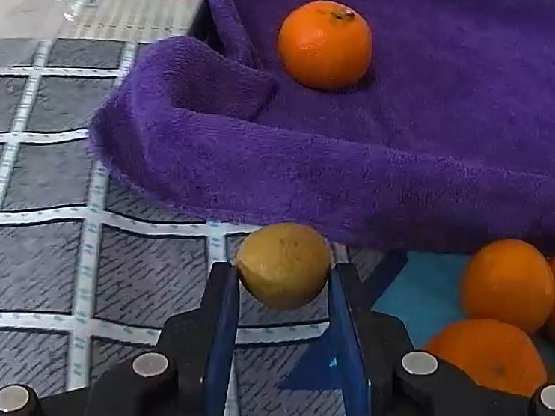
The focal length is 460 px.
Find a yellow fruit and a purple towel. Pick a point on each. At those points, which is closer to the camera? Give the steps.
Yellow fruit: pixel (283, 262), depth ≈ 11.3 cm
Purple towel: pixel (478, 131), depth ≈ 20.6 cm
Compare the depths: 11.3 < 20.6
Closer: yellow fruit
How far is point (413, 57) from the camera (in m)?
0.242
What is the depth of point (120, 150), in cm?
15.3
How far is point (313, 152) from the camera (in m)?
0.137
